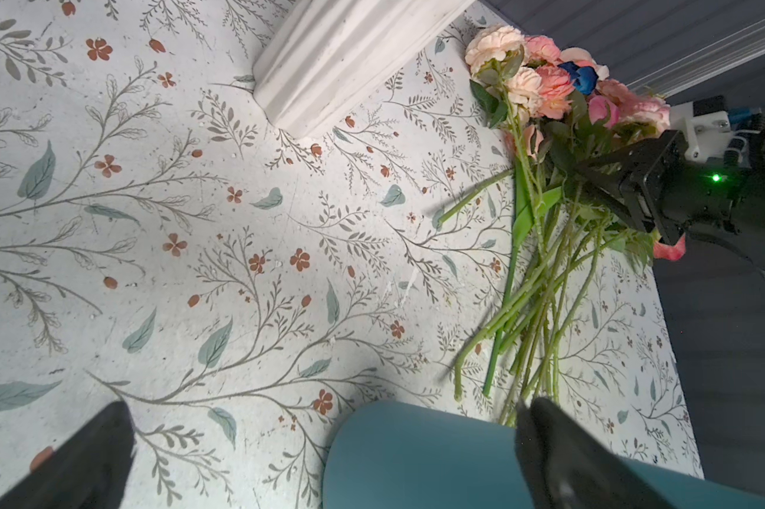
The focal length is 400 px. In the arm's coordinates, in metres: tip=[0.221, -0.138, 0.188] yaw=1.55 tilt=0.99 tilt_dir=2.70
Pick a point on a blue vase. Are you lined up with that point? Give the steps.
Blue vase: pixel (423, 478)
Spot straight below the gripper: (162, 398)
Offset right in the picture ≈ 0.114 m
Offset up in the picture ≈ -0.036 m
Picture right, in the arm's axes = (cos(yaw), sin(yaw)) = (cos(1.55), sin(1.55)) = (0.021, 1.000)
Picture up, in the arm's axes = (-sin(yaw), cos(yaw)) = (-1.000, 0.021)
Move = offset right · picture right + offset up · picture up = 0.114 · (0.021, 1.000) + (-0.036) · (-1.000, 0.021) = (0.038, 0.113) m
Goal = tip + move = (0.221, -0.138) + (0.038, 0.113) = (0.259, -0.025) m
Length of the move = √(0.038² + 0.113²) = 0.119 m
Lined up (within 0.02 m)? 0.119 ≥ 0.02, so no
